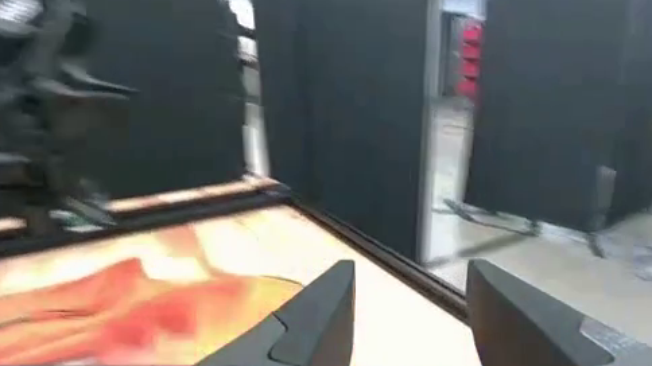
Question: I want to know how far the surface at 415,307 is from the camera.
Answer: 0.5 meters.

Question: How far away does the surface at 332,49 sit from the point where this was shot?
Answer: 1.7 meters.

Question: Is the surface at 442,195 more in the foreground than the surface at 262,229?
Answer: Nope.

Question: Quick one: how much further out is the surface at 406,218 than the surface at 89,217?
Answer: 1.3 meters.

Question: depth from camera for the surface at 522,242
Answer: 2.5 meters.

